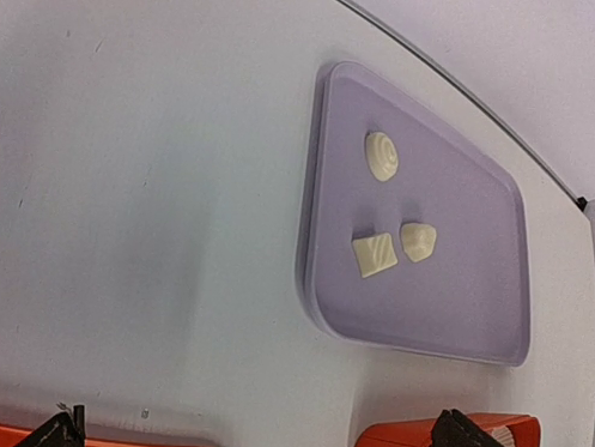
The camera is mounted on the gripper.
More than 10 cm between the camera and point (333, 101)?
Yes
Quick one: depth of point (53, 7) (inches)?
7.8 in
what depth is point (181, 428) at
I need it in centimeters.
18.7 cm
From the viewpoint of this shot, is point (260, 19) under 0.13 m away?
No
